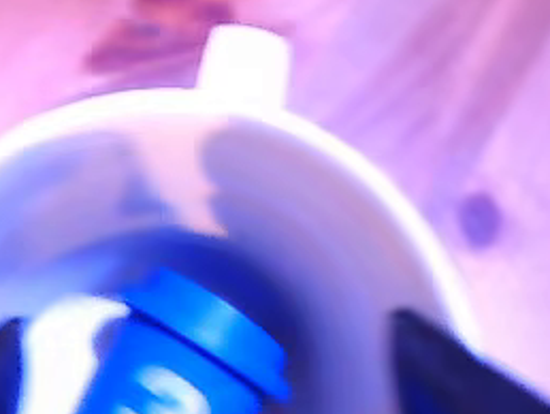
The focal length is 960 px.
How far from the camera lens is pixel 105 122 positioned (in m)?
0.139

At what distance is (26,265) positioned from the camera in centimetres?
16.9

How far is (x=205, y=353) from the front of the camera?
0.534 ft

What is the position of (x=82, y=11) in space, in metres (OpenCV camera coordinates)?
(-0.048, -0.048, 0.232)

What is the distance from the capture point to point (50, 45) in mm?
227

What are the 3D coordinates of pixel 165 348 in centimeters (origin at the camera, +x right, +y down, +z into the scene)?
(-1.9, 2.4, 16.3)

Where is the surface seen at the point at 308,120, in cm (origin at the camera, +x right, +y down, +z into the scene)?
(0.8, -2.1, 23.5)

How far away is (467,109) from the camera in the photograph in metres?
0.245

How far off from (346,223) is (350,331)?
24 millimetres

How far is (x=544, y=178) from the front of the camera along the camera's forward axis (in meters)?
0.243

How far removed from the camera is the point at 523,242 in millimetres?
236

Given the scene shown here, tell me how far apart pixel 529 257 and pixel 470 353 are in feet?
0.408

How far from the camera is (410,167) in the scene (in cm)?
23.6

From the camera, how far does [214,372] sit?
0.164 m
